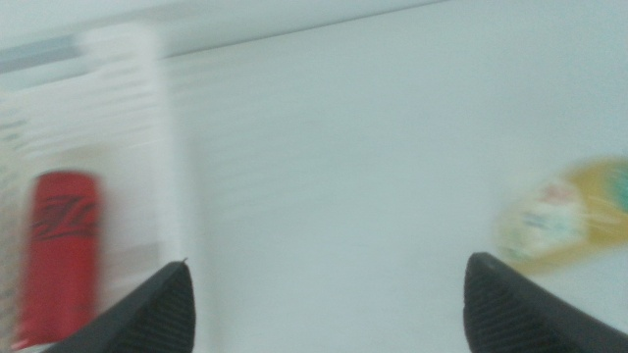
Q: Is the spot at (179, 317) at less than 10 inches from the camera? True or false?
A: true
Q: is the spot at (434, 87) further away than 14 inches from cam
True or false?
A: true
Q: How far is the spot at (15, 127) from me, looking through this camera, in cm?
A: 39 centimetres
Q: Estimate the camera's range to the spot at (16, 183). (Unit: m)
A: 0.39 metres
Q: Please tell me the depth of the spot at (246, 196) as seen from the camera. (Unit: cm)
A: 43 centimetres
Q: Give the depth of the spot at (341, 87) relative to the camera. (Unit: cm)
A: 47 centimetres
